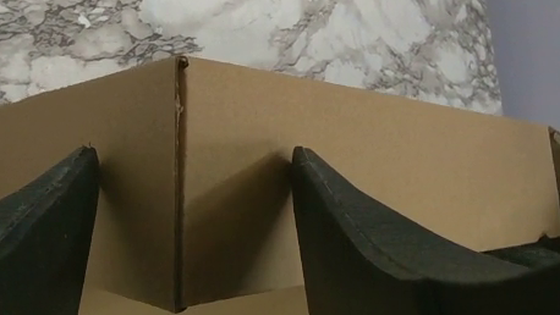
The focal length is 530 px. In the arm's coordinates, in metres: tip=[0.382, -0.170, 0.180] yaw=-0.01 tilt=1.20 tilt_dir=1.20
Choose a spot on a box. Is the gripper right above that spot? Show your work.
Box: at (191, 122)
Spot straight below the gripper: (194, 158)
Gap right in the picture: about -0.015 m
Gap up in the picture: about 0.007 m
Picture right, in the arm's axes = (cos(yaw), sin(yaw)) = (cos(-0.01), sin(-0.01)) = (1.000, -0.010)
Picture up, in the arm's axes = (-sin(yaw), cos(yaw)) = (0.010, 1.000)
Move = gap right * picture right + gap up * picture up = -0.015 * (1.000, -0.010) + 0.007 * (0.010, 1.000) = (-0.015, 0.007) m
Target = tip + move = (0.382, -0.170) + (-0.015, 0.007) = (0.367, -0.163) m
Length of the move = sqrt((-0.015)^2 + 0.007^2) = 0.017 m
Lined up (within 0.02 m)? 0.017 < 0.02, so yes
